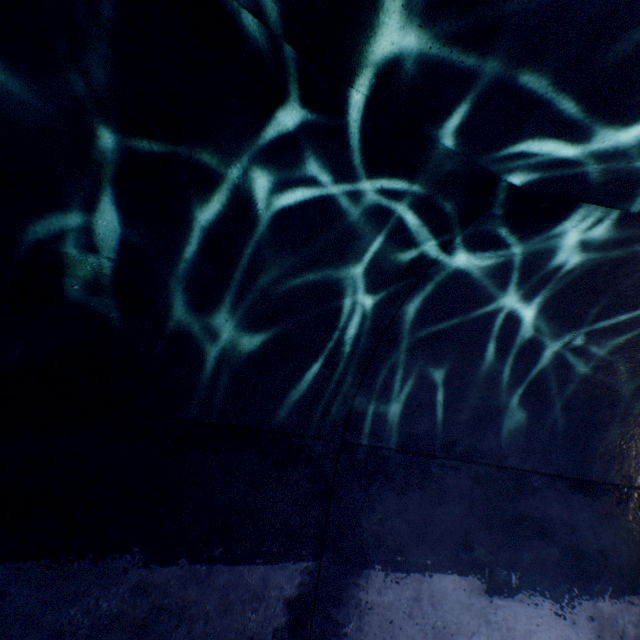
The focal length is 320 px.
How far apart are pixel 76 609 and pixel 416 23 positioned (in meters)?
3.48

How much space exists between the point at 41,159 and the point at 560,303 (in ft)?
11.2

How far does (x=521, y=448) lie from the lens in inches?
117

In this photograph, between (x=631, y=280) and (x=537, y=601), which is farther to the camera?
(x=537, y=601)

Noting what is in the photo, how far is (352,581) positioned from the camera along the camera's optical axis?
2.64m

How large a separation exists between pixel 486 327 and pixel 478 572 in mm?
2161

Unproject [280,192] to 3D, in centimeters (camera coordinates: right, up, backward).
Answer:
(-23, 74, -186)

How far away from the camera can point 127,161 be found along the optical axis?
5.38ft

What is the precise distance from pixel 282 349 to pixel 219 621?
6.50ft

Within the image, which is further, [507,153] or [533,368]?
[533,368]

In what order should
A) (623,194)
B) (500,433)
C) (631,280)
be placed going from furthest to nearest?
(500,433)
(631,280)
(623,194)

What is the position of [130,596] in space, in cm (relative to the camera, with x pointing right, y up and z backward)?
(-125, -183, -211)

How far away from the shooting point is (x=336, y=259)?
221 cm

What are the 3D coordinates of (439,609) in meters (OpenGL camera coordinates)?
(1.01, -2.44, -2.69)

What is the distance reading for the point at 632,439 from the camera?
2984mm

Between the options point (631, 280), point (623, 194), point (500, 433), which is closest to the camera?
point (623, 194)

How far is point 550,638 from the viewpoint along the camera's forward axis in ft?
8.88

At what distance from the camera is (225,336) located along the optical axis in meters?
2.33

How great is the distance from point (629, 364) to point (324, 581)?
315 cm

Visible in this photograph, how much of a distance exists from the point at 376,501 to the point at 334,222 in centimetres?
237

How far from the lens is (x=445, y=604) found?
2709 millimetres

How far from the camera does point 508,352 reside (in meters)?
2.74

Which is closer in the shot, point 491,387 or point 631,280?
point 631,280
